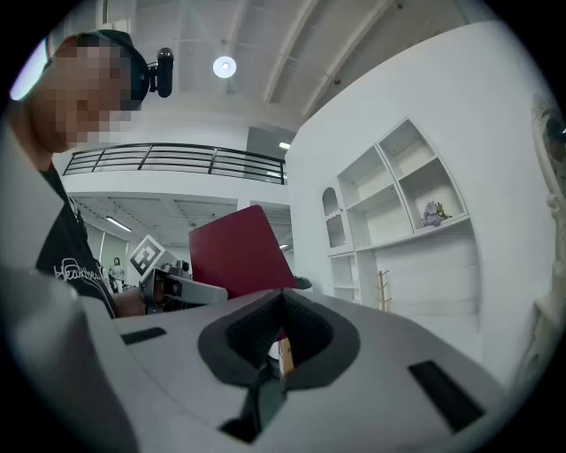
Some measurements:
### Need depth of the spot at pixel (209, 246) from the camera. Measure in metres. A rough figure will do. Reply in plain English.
The camera sees the spot at pixel (209, 246) at a depth of 0.21 m.

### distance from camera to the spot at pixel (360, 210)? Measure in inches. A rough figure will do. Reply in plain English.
From the lens, the spot at pixel (360, 210) is about 38 in away.

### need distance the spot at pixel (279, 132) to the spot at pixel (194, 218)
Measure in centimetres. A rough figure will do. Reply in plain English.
The segment joining the spot at pixel (279, 132) and the spot at pixel (194, 218) has a length of 340 cm.

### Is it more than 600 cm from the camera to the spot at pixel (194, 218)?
no

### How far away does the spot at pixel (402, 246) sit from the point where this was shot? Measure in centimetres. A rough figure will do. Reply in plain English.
The spot at pixel (402, 246) sits 73 cm from the camera.

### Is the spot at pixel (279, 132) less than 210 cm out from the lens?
no

